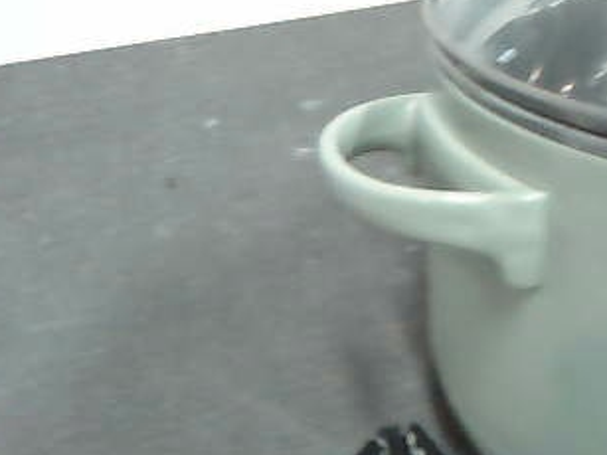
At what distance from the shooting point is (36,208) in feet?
1.641

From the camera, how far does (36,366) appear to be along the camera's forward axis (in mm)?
370

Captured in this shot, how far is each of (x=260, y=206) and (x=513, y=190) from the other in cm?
27.7

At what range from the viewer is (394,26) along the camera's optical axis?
706mm

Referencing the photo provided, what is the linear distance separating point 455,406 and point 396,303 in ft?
0.350

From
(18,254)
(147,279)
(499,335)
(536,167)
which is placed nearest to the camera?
(536,167)

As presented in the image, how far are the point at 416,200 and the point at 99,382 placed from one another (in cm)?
19.8

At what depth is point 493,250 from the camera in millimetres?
200

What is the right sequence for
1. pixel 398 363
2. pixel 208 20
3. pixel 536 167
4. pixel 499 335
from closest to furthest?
1. pixel 536 167
2. pixel 499 335
3. pixel 398 363
4. pixel 208 20

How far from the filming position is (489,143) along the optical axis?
20.9 centimetres

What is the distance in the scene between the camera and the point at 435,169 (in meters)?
0.233

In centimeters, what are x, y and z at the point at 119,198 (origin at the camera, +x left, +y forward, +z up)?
(9.8, 49.7, 1.5)

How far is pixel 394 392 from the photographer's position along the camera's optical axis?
0.324 m

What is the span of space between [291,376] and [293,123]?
25.0 centimetres

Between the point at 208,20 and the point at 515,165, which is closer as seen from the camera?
the point at 515,165

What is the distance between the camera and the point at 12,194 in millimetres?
520

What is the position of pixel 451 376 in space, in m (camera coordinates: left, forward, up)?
(-0.045, 0.269, -0.046)

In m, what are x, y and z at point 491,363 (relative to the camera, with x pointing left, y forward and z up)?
(-0.051, 0.237, -0.037)

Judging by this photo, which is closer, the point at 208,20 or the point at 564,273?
the point at 564,273

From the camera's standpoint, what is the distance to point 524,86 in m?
0.196

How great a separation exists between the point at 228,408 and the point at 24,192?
0.243 m

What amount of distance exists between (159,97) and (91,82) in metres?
0.073

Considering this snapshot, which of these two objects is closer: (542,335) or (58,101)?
(542,335)
